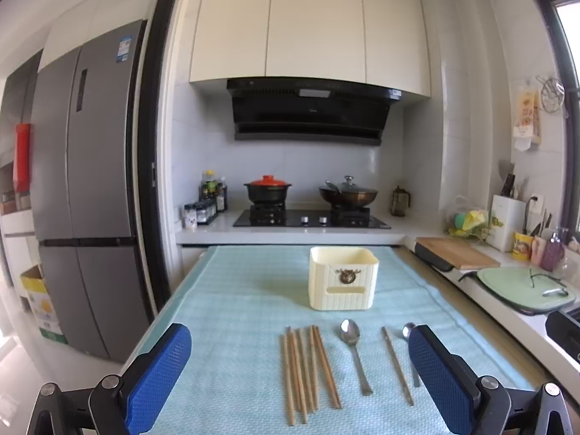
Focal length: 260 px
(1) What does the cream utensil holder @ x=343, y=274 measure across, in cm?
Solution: 15.9 cm
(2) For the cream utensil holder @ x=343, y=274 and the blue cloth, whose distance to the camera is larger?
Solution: the cream utensil holder
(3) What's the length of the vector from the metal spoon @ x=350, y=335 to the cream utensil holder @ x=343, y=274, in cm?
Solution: 14.4 cm
